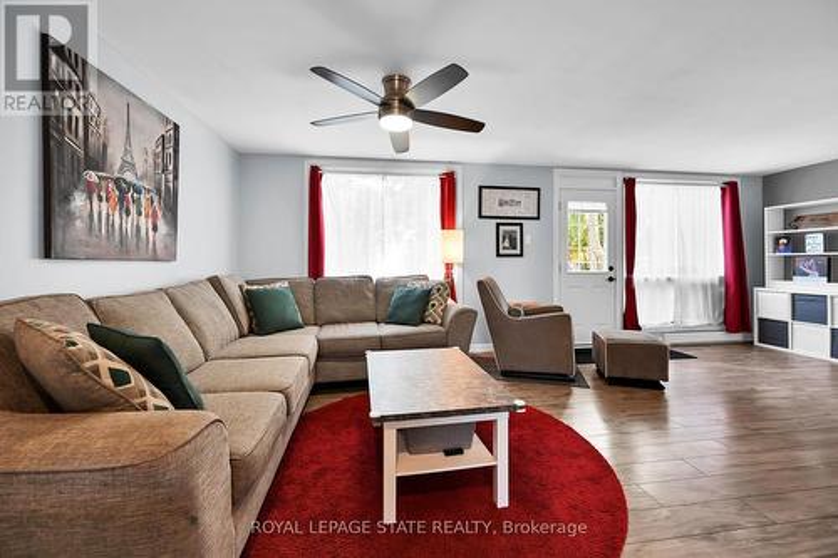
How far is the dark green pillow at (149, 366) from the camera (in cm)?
128.0
